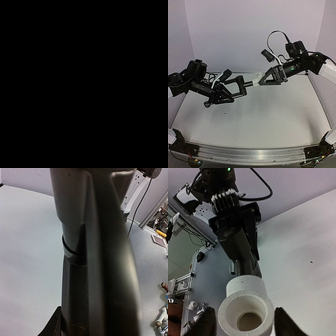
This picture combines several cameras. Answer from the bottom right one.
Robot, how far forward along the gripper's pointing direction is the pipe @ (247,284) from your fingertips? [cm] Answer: 1.2
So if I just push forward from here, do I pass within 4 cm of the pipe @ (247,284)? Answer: Yes
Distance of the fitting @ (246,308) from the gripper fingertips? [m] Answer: 0.008
